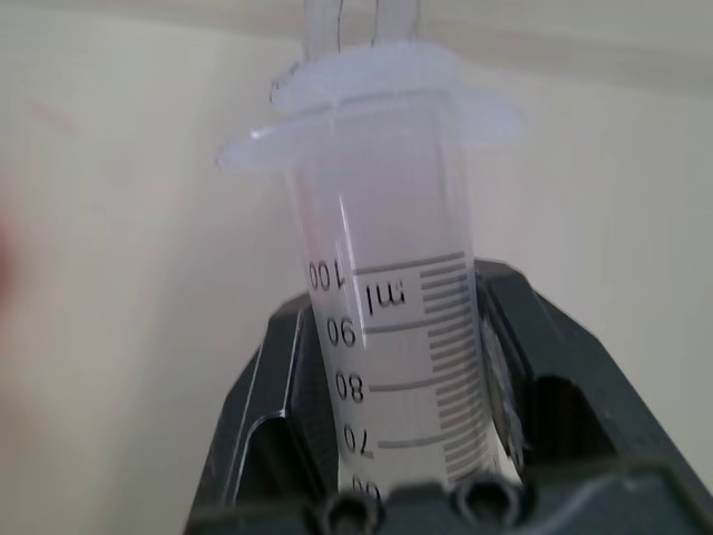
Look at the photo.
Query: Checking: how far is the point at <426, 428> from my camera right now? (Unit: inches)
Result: roughly 3.0 in
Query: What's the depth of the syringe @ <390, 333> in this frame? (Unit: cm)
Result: roughly 7.2 cm
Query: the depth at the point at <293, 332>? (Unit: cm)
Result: roughly 7.4 cm
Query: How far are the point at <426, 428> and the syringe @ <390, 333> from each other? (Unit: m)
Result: roughly 0.019 m
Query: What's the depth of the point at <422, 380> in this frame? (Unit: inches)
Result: roughly 2.9 in
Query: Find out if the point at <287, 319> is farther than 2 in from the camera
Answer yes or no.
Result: yes
